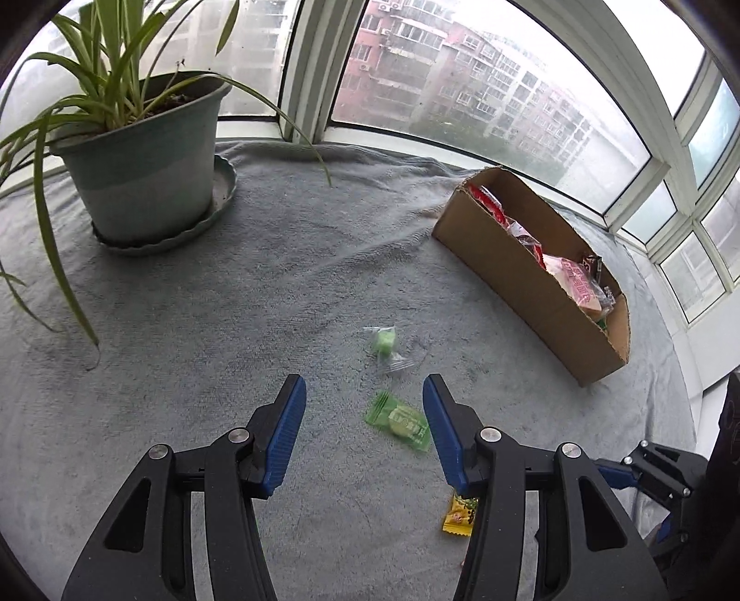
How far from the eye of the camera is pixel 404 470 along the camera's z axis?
154mm

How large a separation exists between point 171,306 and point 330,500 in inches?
6.36

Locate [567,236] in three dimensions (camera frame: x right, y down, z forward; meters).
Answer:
(0.279, -0.098, 0.309)

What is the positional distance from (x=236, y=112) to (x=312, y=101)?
0.12 meters

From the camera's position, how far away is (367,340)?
19.6cm

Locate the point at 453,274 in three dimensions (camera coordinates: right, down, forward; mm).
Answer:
(84, -31, 259)

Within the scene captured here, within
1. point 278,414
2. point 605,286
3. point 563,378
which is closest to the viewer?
point 278,414

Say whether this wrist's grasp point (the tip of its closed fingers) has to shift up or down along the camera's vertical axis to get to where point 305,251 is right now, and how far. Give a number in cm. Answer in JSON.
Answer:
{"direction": "up", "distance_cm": 7.9}

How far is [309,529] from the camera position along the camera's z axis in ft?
0.40

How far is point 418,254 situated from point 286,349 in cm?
15.0

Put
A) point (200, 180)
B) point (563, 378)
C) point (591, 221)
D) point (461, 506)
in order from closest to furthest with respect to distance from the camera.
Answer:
point (461, 506) < point (200, 180) < point (563, 378) < point (591, 221)

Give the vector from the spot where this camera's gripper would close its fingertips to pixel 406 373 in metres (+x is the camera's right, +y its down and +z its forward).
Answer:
(0.029, 0.011, 0.060)

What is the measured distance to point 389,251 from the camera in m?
0.24

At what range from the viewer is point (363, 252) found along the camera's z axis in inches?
9.14

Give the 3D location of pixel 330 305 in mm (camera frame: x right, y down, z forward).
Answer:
(-24, -1, 202)

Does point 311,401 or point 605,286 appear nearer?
point 311,401

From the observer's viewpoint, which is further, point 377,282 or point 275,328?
point 377,282

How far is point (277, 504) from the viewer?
124mm

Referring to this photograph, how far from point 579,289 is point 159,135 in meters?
0.39

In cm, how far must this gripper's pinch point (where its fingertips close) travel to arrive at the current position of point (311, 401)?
5.1

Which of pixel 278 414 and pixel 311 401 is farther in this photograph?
pixel 311 401

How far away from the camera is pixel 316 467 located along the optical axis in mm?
143

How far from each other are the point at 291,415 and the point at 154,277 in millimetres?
164

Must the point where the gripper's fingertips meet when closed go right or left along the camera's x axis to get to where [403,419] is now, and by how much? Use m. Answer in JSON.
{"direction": "right", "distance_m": 0.025}

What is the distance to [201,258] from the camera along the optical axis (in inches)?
7.52

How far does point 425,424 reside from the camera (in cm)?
17.0

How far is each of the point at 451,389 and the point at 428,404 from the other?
0.10m
